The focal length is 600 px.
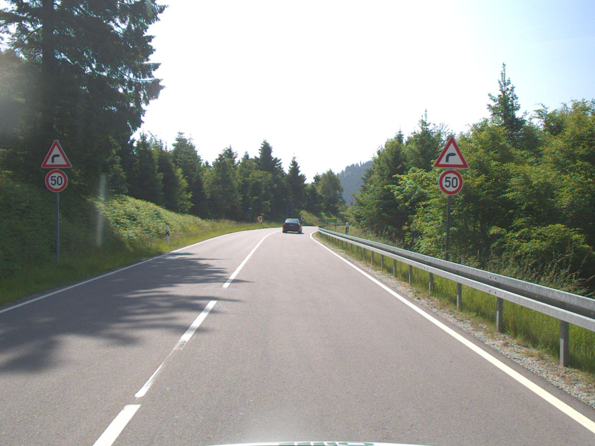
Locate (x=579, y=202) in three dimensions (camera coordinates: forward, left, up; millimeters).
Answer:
(19339, -9079, 624)

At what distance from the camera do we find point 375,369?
611 cm

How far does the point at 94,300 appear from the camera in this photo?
36.7 feet

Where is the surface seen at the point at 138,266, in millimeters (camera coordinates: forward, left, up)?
(18298, 4846, -1273)

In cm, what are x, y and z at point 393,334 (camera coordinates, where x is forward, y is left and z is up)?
(782, -125, -138)

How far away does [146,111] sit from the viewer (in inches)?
1131

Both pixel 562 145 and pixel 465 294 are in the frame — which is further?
pixel 562 145

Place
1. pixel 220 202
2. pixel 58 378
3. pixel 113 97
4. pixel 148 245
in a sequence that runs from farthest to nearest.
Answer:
1. pixel 220 202
2. pixel 113 97
3. pixel 148 245
4. pixel 58 378

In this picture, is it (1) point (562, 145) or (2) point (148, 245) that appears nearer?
(1) point (562, 145)

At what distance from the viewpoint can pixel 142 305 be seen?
33.9ft

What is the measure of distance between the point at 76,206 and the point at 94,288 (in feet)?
50.0

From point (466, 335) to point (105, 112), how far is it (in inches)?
991

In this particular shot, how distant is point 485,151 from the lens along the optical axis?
2392 cm

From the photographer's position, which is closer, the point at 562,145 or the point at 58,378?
the point at 58,378

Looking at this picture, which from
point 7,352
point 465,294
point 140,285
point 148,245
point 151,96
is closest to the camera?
point 7,352

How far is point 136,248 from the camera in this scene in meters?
26.6

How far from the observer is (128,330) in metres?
7.96

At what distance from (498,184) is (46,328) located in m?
18.0

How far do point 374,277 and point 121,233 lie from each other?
17.6 meters

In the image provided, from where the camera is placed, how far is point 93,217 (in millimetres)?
27506

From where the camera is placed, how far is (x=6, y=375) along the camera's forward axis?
599 cm

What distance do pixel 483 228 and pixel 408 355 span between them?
60.5ft

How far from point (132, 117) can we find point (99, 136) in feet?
7.16
